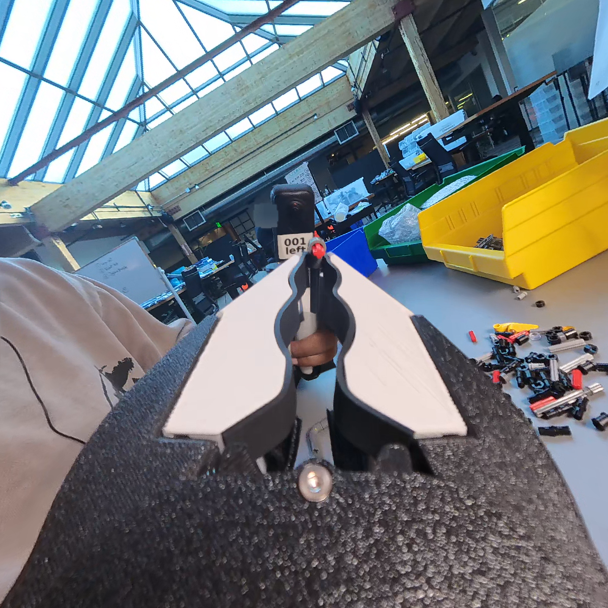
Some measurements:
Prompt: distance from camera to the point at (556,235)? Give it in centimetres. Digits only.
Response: 29.7

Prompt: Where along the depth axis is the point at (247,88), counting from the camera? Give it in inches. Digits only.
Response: 180.8

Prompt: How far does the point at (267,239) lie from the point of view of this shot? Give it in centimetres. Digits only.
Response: 41.5

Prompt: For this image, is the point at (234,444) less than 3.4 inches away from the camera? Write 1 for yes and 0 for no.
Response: 1

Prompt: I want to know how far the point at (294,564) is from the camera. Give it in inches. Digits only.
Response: 1.8

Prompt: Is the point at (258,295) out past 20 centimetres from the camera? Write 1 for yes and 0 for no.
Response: 0

